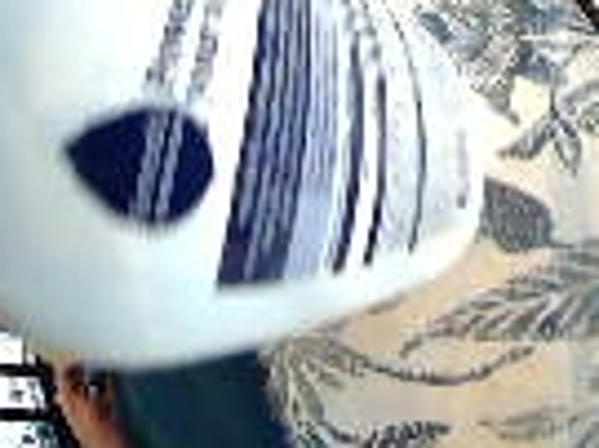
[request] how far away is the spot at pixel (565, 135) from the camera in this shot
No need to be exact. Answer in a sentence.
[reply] From the viewpoint of this photo, the spot at pixel (565, 135) is 9 cm away.
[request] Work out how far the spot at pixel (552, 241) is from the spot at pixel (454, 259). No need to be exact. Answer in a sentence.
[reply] Going straight from the spot at pixel (552, 241) to the spot at pixel (454, 259) covers 3 cm.
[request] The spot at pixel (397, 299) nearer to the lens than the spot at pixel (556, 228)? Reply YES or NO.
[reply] NO
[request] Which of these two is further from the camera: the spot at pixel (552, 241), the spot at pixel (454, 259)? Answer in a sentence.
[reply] Depth comparison of the spot at pixel (552, 241) and the spot at pixel (454, 259): the farther is the spot at pixel (454, 259).
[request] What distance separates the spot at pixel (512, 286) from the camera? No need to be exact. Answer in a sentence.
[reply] In this image, the depth of the spot at pixel (512, 286) is roughly 11 cm.
